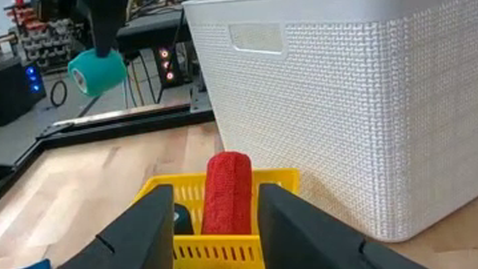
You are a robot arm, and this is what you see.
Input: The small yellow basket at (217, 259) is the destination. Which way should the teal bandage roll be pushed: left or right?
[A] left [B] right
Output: B
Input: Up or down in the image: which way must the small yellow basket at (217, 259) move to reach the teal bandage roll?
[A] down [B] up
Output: B
